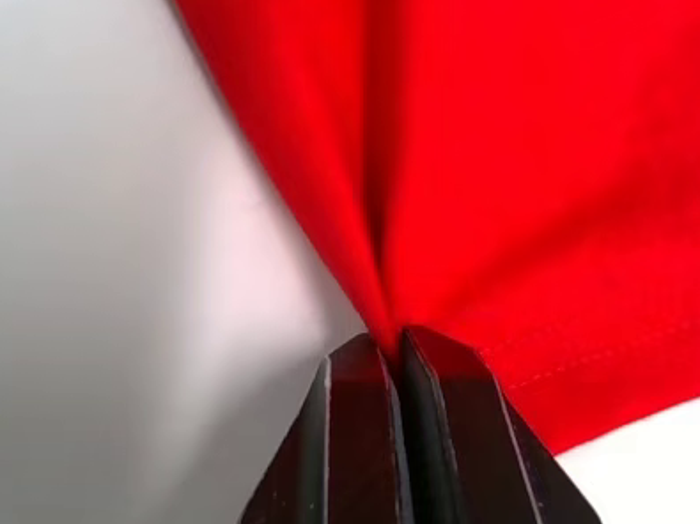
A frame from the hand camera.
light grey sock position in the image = Not visible.
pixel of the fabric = (x=566, y=87)
